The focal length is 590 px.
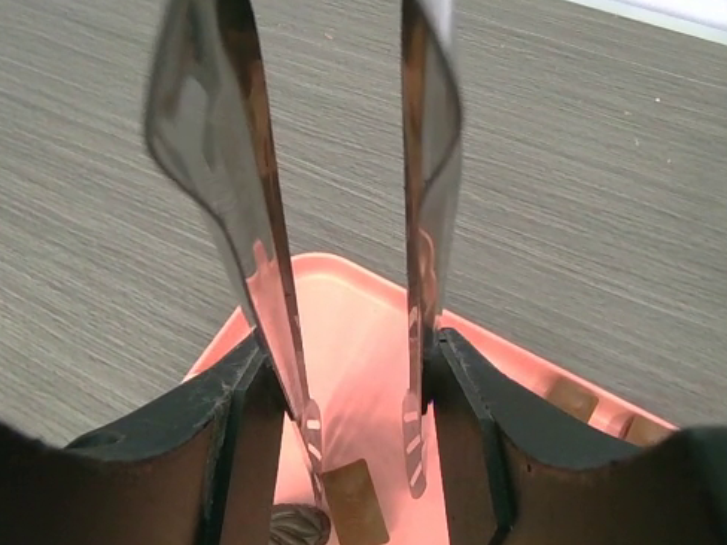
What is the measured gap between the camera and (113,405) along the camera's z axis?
0.958ft

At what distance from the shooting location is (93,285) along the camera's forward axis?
1.068 ft

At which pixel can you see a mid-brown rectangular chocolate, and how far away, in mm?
(355, 502), 251 mm

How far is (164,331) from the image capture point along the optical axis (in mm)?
310

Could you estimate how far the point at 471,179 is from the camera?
0.344 metres

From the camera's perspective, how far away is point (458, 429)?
108mm

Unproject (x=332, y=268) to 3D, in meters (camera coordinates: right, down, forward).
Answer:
(-0.016, -0.002, 0.313)

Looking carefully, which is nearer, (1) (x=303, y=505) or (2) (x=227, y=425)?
(2) (x=227, y=425)

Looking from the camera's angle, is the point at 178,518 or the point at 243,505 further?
the point at 243,505

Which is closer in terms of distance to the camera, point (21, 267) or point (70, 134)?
point (21, 267)

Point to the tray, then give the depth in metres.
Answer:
(353,349), 0.294 metres

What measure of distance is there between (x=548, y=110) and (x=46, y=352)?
32.3 centimetres

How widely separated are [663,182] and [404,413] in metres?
0.207

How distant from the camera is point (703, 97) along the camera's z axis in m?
0.362

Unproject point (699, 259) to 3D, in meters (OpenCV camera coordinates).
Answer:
(0.181, -0.007, 0.310)

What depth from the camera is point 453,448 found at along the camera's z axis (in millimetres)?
112

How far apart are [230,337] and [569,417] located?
230mm

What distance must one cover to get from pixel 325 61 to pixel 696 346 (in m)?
0.285

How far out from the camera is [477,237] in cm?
32.5
